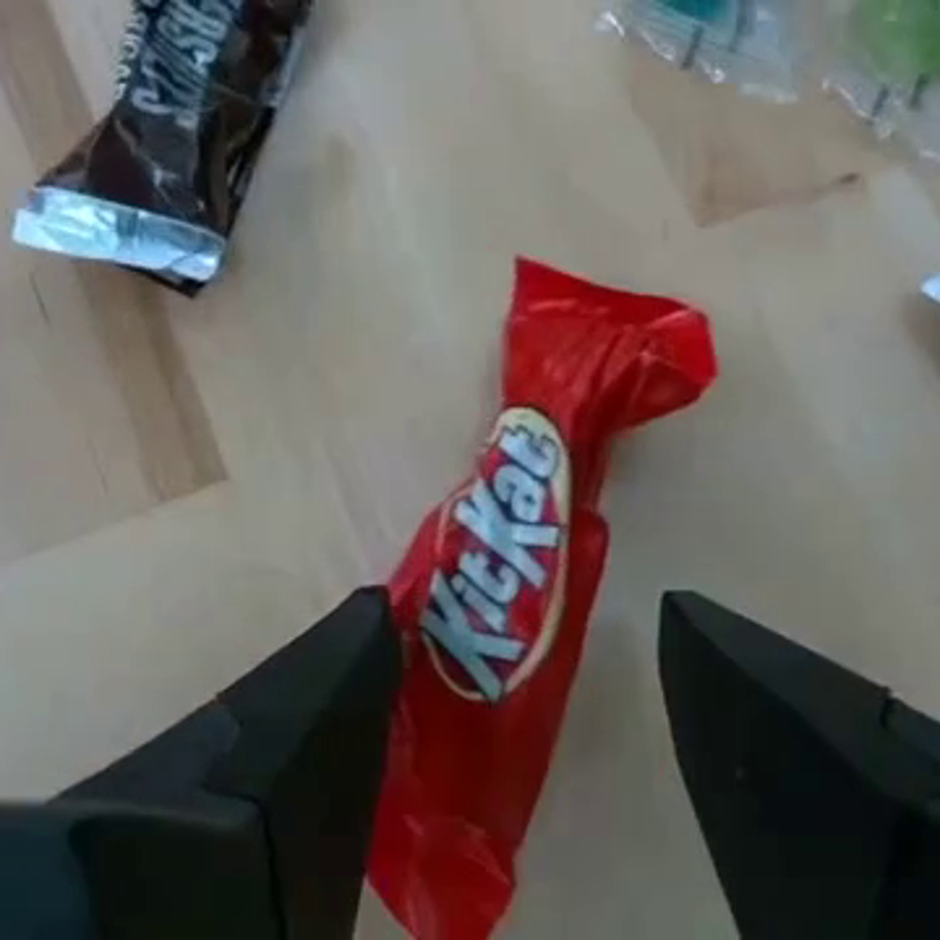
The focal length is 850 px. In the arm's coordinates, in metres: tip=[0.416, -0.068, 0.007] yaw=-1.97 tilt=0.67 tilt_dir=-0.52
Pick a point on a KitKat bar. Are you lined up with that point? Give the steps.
KitKat bar: at (497, 588)
Going straight down, the gripper lands at: (529, 625)
Gap right in the picture ≈ -0.005 m
Gap up in the picture ≈ 0.002 m
Picture right, in the arm's axes = (cos(yaw), sin(yaw)) = (cos(-1.97), sin(-1.97)) = (-0.389, -0.921)
Picture up, in the arm's axes = (-sin(yaw), cos(yaw)) = (0.921, -0.389)
Move = gap right × picture right + gap up × picture up = -0.005 × (-0.389, -0.921) + 0.002 × (0.921, -0.389) = (0.004, 0.004) m
New position = tip + move = (0.416, -0.068) + (0.004, 0.004) = (0.420, -0.064) m
Length of the move = √(0.004² + 0.004²) = 0.006 m
Lined up (within 0.02 m)? 0.006 < 0.02, so yes
